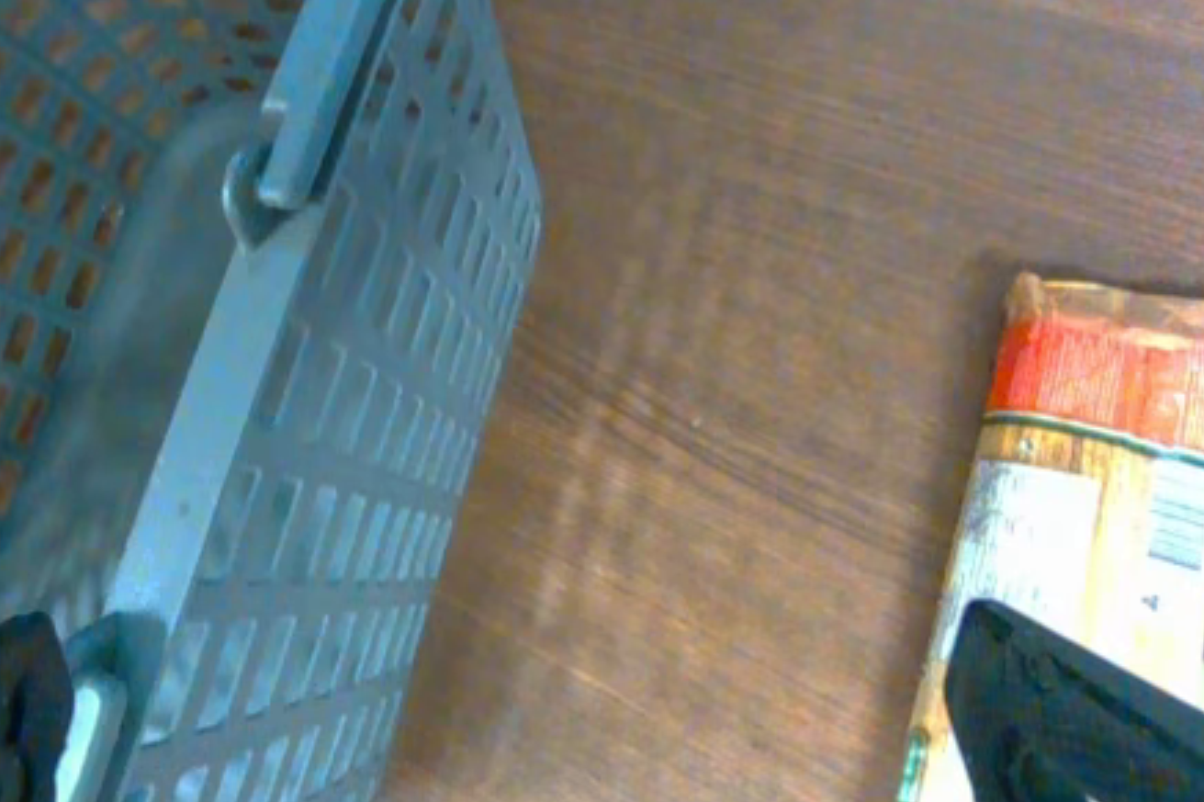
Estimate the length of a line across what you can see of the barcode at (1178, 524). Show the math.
Physical size ≈ 3.7 cm
Endpoints: (1169, 562), (1193, 466)
Apparent size = √((1193 − 1169)² + (562 − 466)²) = 99 px
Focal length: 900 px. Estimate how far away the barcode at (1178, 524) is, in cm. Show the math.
Depth = focal length × physical size / apparent size = 900 × 3.7 / 99 = 33.6 cm
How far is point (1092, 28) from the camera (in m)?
0.421
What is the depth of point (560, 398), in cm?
43.9
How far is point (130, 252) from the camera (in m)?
0.481
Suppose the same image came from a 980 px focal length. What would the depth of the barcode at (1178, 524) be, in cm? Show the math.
Depth = focal length × physical size / apparent size = 980 × 3.7 / 99 = 36.6 cm
